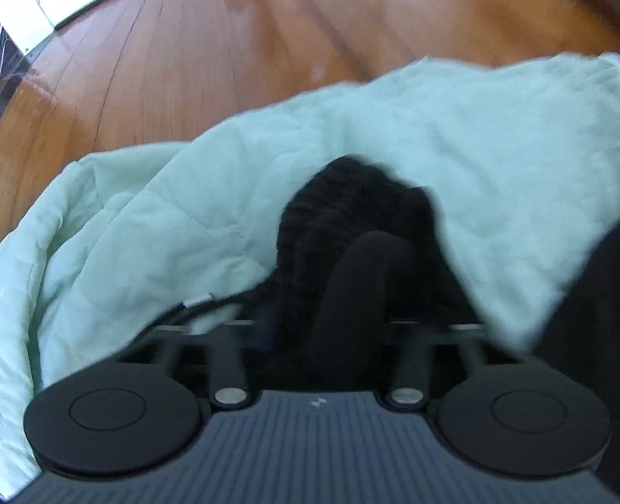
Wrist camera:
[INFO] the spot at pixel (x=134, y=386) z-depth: 6.0 cm
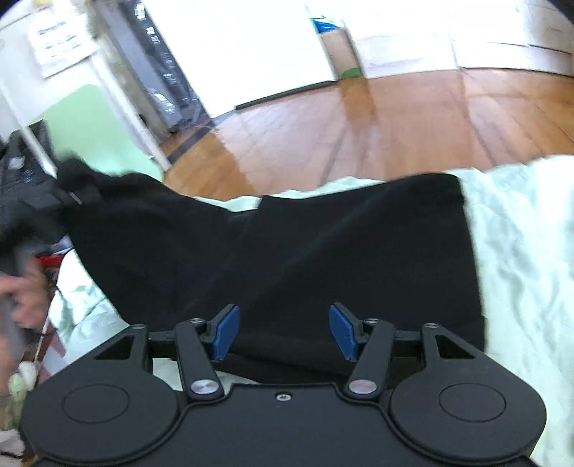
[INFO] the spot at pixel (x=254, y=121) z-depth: 115.1 cm
